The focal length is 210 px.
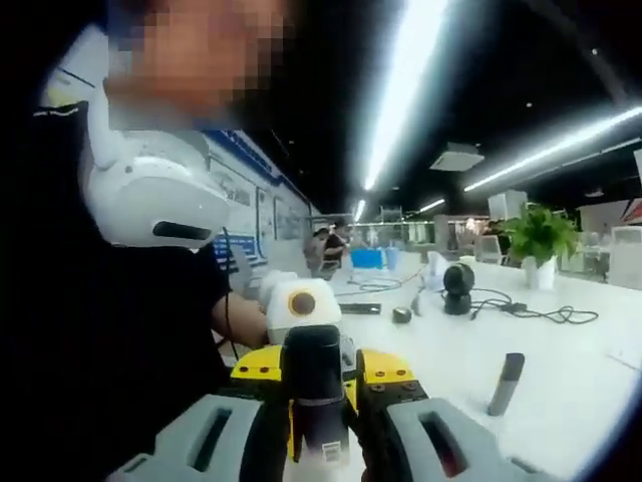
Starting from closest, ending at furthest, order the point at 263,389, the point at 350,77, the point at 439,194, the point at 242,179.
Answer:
1. the point at 263,389
2. the point at 350,77
3. the point at 242,179
4. the point at 439,194

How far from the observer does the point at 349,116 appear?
2.440 metres

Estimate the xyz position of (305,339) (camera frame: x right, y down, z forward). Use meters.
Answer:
(-0.013, 0.047, 0.100)

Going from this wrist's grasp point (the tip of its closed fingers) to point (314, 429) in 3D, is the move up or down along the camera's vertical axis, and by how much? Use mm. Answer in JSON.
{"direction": "down", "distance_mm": 45}

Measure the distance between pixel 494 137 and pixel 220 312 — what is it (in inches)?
152.17

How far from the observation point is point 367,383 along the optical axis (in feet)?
0.231

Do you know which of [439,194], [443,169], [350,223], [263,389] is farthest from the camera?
[350,223]

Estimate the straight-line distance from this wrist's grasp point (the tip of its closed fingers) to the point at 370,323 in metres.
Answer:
0.416

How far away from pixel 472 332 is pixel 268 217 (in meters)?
3.127

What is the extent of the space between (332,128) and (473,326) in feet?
9.941

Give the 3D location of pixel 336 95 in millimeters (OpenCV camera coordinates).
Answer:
(64, -1749, 2004)

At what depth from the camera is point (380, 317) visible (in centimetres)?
54.3

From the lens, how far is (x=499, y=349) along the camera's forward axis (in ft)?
0.860

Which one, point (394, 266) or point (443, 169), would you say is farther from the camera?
point (443, 169)

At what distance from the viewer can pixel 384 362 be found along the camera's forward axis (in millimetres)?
86

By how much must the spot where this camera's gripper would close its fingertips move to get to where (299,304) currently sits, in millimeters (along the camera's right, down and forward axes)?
(-41, -1, 66)

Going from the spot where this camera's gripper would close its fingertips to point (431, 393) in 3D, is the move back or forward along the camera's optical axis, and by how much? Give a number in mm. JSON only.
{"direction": "forward", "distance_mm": 87}

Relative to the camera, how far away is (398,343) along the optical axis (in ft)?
1.257

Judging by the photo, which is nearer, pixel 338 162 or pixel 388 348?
pixel 388 348

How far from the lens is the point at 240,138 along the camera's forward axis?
2119 millimetres

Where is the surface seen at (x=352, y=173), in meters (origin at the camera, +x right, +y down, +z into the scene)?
(0.469, -1.606, 4.405)

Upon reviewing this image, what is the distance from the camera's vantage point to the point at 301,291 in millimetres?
195

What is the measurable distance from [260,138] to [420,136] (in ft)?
7.924

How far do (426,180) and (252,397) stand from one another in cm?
536.2

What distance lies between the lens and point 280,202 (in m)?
3.696

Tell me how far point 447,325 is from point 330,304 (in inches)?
14.74

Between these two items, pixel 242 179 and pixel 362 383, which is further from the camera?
pixel 242 179
